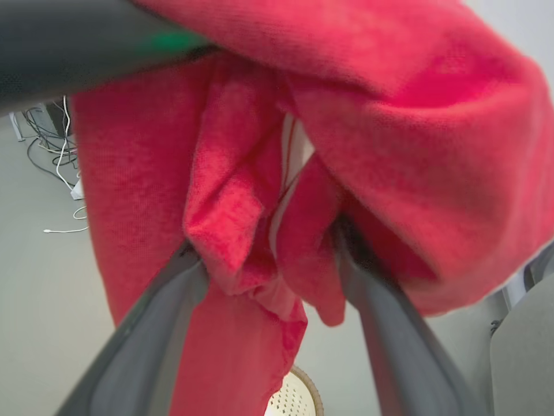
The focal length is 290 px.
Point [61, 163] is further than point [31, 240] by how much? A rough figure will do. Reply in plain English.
Taking point [31, 240] as the reference, point [61, 163] is farther away by 0.45 metres.
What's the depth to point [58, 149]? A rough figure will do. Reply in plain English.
The estimated depth of point [58, 149] from the camera is 1.47 metres.
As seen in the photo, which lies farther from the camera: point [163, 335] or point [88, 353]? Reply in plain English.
Of the pair point [163, 335] and point [88, 353], the one farther out is point [88, 353].
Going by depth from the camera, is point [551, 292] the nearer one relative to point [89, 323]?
Yep.
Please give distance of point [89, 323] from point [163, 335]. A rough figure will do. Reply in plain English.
The distance of point [89, 323] from point [163, 335] is about 0.75 metres.
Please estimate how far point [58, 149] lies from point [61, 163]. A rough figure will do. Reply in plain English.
As the crow flies, point [58, 149] to point [61, 163] is 0.21 metres.
